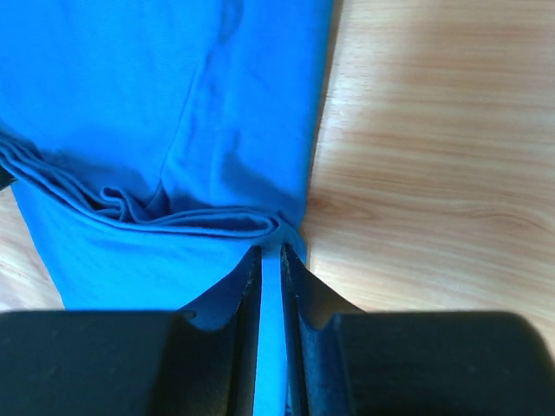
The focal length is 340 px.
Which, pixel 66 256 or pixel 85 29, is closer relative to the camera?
pixel 85 29

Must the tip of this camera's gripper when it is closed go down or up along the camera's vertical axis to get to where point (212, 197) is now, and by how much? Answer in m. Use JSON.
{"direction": "up", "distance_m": 0.024}

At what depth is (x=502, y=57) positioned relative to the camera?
0.083 metres

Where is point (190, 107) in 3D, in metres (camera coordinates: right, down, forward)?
(-0.031, -0.037, 0.125)

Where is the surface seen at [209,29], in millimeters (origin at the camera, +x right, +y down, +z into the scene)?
(-21, -57, 107)

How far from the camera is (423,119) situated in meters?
0.099

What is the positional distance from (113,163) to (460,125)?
0.505 ft

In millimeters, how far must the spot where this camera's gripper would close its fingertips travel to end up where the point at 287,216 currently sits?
20

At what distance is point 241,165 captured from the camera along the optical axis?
134 mm

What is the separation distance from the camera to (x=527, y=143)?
0.296 feet

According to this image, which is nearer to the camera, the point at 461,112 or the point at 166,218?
the point at 461,112

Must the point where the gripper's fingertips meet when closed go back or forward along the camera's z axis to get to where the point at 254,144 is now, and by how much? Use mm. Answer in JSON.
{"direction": "back", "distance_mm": 24}

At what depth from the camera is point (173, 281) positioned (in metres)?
0.193

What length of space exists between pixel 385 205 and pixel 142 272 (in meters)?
0.151

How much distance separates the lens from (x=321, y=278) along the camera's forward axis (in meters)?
0.156

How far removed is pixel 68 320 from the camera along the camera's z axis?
3.4cm

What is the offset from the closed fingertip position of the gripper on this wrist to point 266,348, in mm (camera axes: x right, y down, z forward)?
(-3, 58, 35)

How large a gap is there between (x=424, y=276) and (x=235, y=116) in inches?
3.70

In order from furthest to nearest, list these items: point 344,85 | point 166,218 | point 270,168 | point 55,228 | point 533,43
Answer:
point 55,228
point 166,218
point 270,168
point 344,85
point 533,43

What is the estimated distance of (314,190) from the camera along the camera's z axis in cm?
13.1

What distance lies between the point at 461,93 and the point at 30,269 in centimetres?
41.9

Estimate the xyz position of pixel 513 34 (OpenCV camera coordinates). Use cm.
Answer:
(5.8, -4.1, 8.0)

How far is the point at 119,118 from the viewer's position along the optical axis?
149 mm

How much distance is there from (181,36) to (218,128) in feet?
0.109

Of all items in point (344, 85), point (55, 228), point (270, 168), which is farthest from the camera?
point (55, 228)

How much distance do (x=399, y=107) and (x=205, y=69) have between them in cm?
6.5
